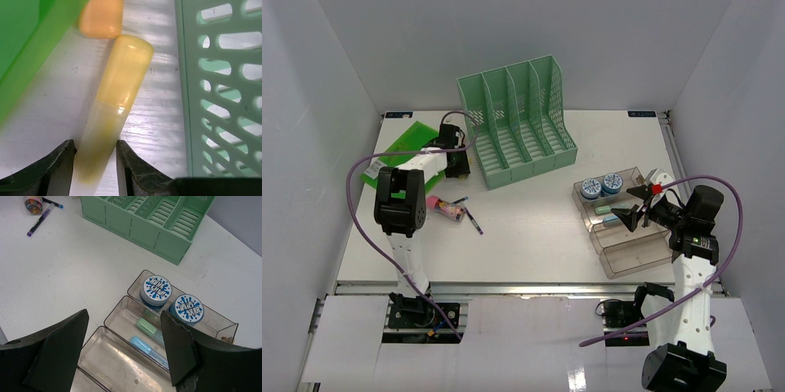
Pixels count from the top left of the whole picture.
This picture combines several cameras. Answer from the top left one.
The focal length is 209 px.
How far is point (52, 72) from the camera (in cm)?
13.1
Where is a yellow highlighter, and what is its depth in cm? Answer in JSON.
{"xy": [119, 87], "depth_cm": 12.5}
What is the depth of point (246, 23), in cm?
8.0
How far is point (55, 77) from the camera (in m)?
0.13
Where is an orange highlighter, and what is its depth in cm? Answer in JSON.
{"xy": [102, 15], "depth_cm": 10.9}
